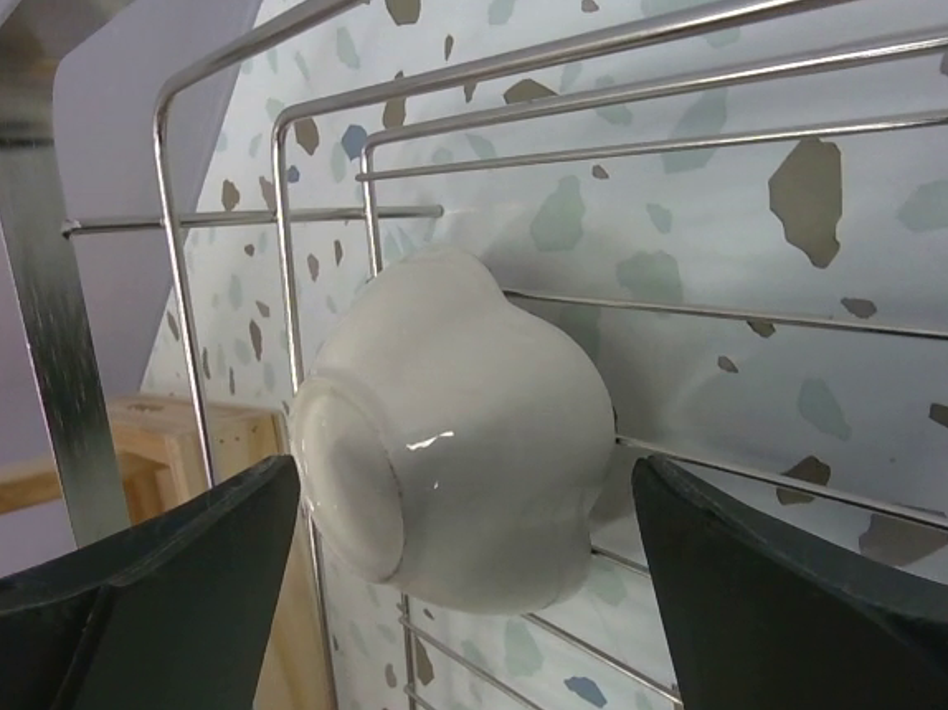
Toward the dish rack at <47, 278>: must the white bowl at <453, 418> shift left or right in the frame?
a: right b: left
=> b
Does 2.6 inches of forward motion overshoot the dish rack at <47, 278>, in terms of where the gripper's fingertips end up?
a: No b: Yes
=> b
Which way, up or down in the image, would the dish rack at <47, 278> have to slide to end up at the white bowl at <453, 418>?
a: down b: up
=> a
